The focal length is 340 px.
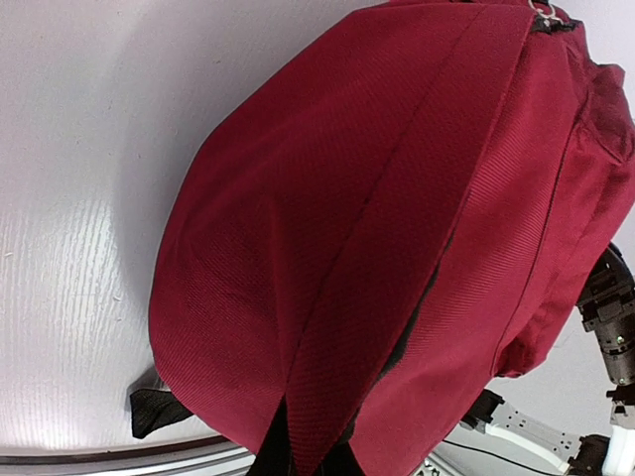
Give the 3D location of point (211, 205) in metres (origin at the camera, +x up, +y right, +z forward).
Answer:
(0.010, -0.036, 0.122)

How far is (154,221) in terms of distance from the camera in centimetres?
14.9

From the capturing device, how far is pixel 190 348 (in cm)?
12.5

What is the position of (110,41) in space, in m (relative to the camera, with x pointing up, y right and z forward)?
(0.076, -0.079, 0.104)

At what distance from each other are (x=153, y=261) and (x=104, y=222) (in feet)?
0.109

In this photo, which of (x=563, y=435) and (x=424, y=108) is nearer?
(x=424, y=108)

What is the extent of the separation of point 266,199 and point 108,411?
178 millimetres

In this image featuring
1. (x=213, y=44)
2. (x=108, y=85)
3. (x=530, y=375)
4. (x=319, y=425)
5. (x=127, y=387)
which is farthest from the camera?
(x=530, y=375)

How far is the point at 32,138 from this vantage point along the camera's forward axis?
98 mm

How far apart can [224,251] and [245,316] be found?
0.076ft

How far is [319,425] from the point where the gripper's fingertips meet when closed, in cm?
3.1

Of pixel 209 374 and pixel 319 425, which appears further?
pixel 209 374

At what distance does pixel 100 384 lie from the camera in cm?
15.7

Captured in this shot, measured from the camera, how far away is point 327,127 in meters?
0.099

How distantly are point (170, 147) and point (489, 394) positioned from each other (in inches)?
27.18

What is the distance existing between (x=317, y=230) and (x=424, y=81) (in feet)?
0.178

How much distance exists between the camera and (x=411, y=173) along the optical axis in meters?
0.078

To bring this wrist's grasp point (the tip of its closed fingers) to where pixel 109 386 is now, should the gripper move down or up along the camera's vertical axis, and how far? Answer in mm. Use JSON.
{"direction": "down", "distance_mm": 39}

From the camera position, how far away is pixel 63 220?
11.9 cm

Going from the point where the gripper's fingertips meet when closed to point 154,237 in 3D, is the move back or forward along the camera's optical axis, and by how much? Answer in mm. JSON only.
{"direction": "forward", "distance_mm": 58}

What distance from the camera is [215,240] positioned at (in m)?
0.114

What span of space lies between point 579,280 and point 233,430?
25.7cm

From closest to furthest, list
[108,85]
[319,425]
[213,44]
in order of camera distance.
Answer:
[319,425] < [108,85] < [213,44]

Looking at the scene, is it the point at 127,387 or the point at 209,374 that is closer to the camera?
the point at 209,374

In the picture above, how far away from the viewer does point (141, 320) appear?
6.40 inches

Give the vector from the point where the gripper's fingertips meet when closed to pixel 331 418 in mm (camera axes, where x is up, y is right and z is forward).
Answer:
(12, 4, -30)

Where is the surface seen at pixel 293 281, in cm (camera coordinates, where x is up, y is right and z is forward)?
(-1.2, -0.4, 8.4)
